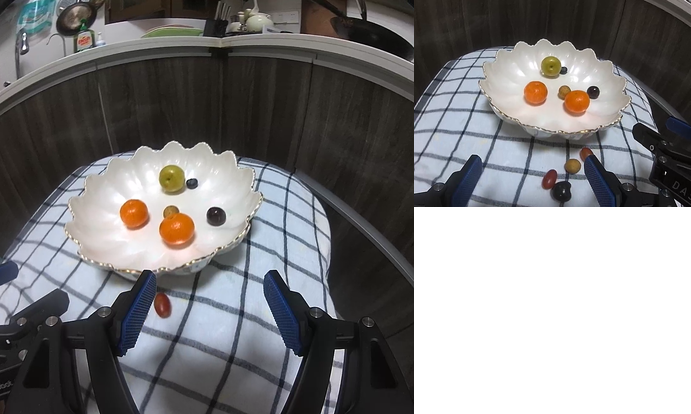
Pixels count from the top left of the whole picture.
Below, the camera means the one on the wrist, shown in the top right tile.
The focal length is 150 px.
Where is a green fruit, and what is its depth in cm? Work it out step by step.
Location: (550, 66)
Edges: (540, 67), (561, 67)
Size in the image = 561 - 540 = 21 px
True size ≈ 4.8 cm
Depth = focal length · true size / size in the image = 150 · 4.8 / 21 = 34.3 cm
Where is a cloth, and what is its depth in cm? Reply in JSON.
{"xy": [449, 126], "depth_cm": 25.1}
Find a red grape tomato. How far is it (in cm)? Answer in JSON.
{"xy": [549, 178], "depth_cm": 18.9}
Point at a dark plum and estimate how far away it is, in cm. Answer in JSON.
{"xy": [592, 92], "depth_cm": 29.5}
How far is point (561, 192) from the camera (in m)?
0.17
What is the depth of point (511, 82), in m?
0.32
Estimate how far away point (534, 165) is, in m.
0.22
